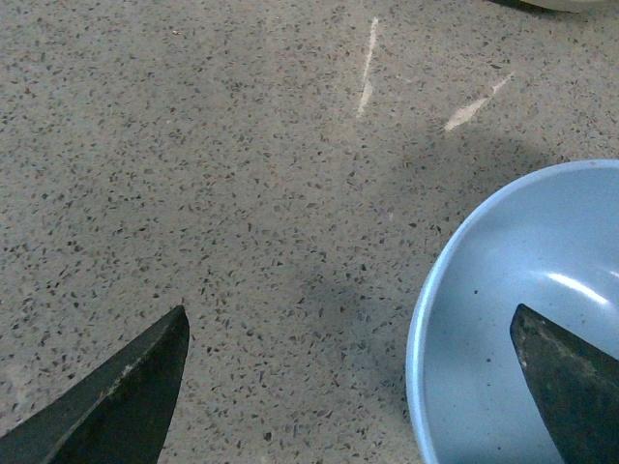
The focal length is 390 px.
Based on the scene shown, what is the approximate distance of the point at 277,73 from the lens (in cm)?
18.7

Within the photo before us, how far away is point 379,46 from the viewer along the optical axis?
19.6 cm

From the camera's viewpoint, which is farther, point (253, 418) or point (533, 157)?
point (533, 157)

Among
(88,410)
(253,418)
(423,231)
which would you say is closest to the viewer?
(88,410)

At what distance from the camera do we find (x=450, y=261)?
4.16 inches

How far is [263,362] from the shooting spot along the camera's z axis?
0.149 meters

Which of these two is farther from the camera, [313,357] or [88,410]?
[313,357]

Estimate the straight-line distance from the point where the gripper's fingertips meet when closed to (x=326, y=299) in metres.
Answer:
0.056

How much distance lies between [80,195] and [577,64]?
0.253 m

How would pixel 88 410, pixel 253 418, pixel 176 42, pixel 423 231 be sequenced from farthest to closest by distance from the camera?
pixel 176 42, pixel 423 231, pixel 253 418, pixel 88 410

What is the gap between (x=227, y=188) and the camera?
168mm

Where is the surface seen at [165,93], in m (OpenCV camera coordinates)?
(-0.067, -0.068, 0.180)

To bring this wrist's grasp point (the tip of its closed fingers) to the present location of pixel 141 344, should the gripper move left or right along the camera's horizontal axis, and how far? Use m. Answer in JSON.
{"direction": "left", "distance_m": 0.044}

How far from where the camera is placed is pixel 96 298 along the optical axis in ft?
0.496

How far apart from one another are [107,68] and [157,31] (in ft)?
0.102

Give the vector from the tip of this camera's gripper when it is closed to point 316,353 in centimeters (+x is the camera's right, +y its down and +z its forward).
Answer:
(-0.6, 2.4, 4.9)

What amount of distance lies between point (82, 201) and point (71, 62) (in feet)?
0.241

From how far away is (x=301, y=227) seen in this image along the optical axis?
0.542 feet

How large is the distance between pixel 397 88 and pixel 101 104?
0.462 ft

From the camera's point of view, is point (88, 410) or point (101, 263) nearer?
point (88, 410)

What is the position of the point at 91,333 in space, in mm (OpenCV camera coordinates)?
(-84, 37, 147)

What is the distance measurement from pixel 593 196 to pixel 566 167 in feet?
0.077

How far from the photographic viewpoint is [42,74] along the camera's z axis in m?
0.179

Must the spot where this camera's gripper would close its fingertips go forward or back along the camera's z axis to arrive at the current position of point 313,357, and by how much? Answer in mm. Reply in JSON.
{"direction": "forward", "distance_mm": 49}

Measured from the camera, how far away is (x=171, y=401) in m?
0.090

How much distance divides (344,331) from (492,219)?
7.0 cm

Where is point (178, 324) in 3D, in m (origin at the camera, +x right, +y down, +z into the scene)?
(-0.031, 0.021, 0.092)
